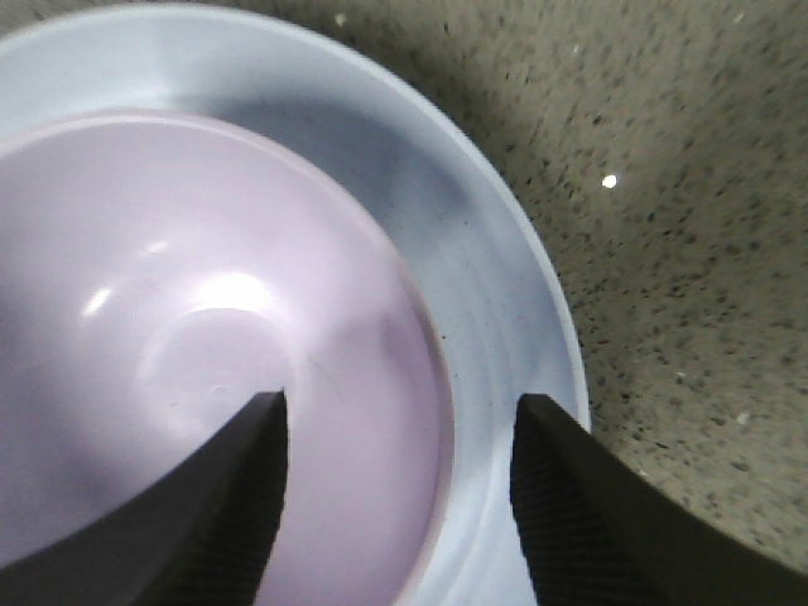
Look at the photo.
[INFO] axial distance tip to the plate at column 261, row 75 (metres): 0.08
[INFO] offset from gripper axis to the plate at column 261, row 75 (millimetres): 37 to the left and 63 up
